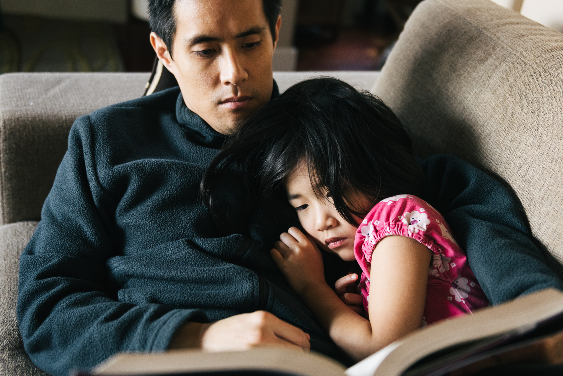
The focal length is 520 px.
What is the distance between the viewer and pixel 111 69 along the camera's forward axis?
3.06 m

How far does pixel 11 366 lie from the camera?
0.85 meters

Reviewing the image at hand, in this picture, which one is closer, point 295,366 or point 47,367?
point 295,366

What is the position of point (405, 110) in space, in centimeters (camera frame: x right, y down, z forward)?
(29, -18, 120)

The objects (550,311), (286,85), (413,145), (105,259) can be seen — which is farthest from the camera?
(286,85)

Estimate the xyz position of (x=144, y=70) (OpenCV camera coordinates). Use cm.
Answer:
(-84, -72, 315)

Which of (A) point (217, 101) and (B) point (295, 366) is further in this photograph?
(A) point (217, 101)

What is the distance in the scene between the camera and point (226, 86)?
3.36 ft

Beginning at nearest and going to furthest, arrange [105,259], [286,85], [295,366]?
[295,366], [105,259], [286,85]

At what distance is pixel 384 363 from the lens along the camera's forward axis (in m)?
0.56

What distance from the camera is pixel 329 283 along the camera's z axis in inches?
42.2

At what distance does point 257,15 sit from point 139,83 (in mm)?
515

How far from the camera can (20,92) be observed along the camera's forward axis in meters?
1.23

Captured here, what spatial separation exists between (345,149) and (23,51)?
9.70 ft

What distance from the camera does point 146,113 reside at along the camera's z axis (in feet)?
3.71

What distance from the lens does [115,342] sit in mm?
779

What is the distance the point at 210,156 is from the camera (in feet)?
3.47

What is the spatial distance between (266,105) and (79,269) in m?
0.46

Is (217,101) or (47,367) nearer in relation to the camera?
(47,367)

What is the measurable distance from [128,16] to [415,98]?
299cm

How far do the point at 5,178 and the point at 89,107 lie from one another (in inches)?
9.7

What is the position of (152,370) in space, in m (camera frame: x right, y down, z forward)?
(-0.12, 0.18, 0.50)

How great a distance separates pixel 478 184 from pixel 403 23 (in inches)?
104
